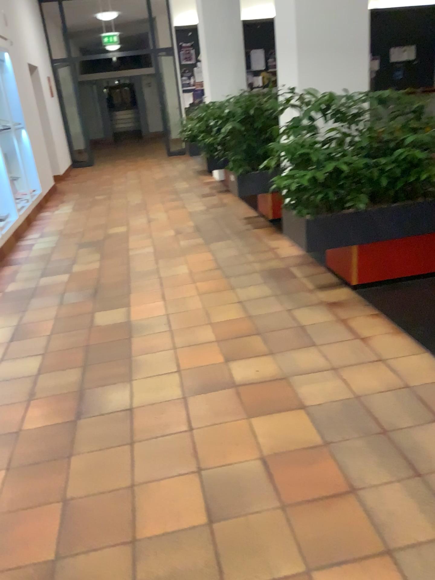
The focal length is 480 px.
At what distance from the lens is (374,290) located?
317cm

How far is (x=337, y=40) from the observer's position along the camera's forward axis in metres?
3.54

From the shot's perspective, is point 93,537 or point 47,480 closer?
point 93,537

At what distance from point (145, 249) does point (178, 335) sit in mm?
1880

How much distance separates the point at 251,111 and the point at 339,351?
9.81 ft

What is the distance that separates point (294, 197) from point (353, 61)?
135 cm

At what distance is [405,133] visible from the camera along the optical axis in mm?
2924

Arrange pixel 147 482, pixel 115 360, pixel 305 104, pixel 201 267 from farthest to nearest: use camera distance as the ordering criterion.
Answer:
1. pixel 201 267
2. pixel 305 104
3. pixel 115 360
4. pixel 147 482

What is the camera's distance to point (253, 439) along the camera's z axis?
1951mm

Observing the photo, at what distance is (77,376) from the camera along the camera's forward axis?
8.42 feet

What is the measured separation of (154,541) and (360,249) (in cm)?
222

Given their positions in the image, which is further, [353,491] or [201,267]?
[201,267]

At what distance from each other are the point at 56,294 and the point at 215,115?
2384 millimetres

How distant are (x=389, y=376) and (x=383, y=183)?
125 cm

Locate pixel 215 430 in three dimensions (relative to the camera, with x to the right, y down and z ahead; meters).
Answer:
(-0.01, 0.62, 2.03)

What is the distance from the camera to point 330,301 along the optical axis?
308cm

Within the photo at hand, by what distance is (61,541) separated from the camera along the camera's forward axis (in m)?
1.60

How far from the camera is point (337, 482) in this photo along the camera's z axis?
1.69 m

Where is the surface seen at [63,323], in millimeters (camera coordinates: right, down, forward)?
(-1020, 269, 3217)

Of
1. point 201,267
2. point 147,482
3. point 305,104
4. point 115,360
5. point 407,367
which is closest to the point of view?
point 147,482

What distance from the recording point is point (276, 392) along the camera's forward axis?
223 cm

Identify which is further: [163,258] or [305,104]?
[163,258]

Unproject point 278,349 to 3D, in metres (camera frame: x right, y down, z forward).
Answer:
(0.33, 0.35, 2.59)
